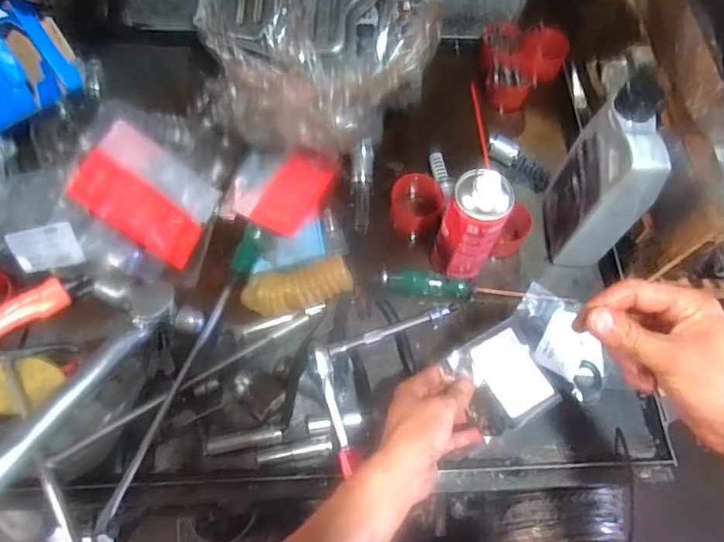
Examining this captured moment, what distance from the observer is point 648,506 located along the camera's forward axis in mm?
1407

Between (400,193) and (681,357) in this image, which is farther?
(400,193)

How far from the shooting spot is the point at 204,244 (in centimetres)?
71.7

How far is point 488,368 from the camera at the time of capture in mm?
574

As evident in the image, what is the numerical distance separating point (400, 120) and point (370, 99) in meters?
0.231

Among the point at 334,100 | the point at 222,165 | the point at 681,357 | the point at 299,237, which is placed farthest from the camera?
the point at 222,165

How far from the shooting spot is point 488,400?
0.575 m

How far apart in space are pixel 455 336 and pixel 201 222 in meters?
0.351

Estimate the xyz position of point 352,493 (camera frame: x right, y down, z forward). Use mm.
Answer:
(-8, 180, 467)

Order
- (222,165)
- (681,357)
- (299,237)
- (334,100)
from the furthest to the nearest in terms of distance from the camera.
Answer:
(222,165)
(299,237)
(334,100)
(681,357)

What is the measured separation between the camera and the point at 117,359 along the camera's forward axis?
63.0 cm

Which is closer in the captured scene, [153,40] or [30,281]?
[30,281]

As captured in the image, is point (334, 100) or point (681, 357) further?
point (334, 100)

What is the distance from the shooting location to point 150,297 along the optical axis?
2.121ft

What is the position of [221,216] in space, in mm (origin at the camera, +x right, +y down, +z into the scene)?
(-181, -71, 731)

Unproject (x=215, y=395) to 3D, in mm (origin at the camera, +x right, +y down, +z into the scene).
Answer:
(-162, 137, 635)

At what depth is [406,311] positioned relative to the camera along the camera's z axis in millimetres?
691

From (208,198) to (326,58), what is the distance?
25.3 cm

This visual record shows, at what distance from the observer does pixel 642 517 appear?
141.9 cm

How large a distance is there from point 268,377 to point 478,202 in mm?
292

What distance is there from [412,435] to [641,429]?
311mm

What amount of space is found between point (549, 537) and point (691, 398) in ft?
1.534

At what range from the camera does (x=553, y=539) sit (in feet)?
2.473
